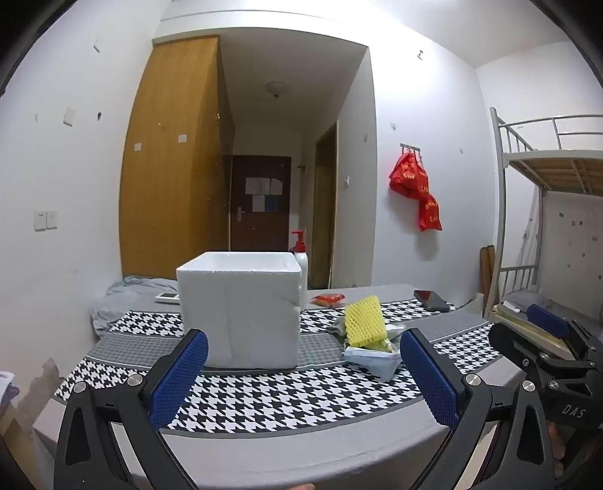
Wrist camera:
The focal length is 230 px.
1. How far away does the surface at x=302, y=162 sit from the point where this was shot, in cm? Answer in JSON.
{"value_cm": 370.1}
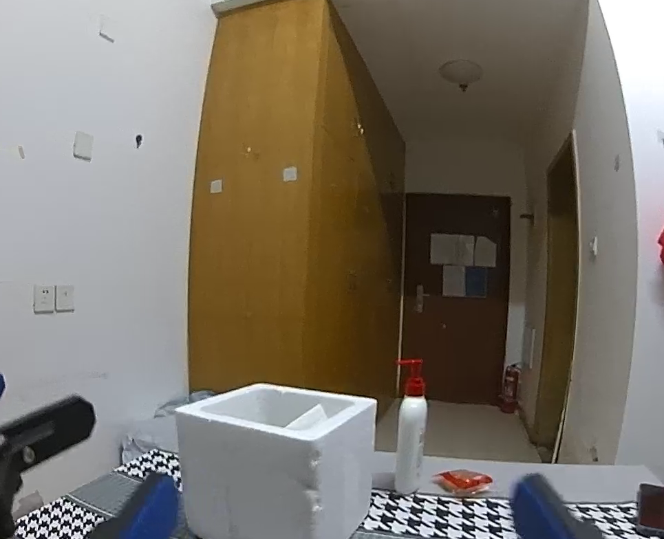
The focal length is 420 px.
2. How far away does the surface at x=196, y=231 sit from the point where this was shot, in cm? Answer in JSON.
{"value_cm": 188.0}
